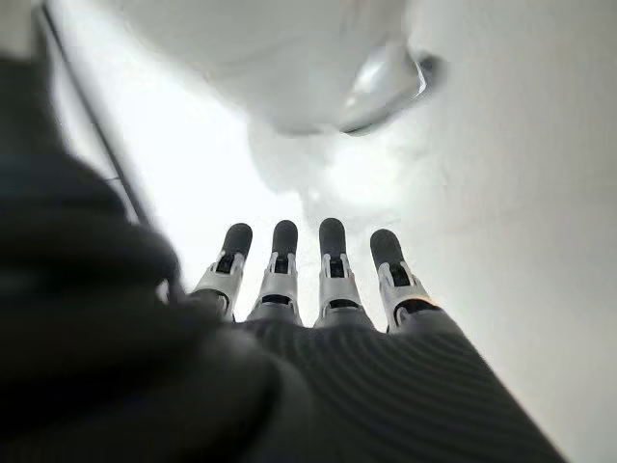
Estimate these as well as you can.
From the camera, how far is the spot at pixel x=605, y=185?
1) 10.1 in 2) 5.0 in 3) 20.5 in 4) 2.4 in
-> 3
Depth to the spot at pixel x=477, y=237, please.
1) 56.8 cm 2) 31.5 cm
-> 1
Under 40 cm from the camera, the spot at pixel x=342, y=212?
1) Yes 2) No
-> 2
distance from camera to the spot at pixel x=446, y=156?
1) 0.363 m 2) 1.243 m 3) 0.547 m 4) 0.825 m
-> 3
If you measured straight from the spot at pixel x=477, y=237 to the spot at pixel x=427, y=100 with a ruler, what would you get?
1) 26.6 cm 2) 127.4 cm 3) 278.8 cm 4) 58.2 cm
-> 1
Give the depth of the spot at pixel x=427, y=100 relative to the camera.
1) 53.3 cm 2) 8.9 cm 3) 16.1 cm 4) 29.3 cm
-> 1
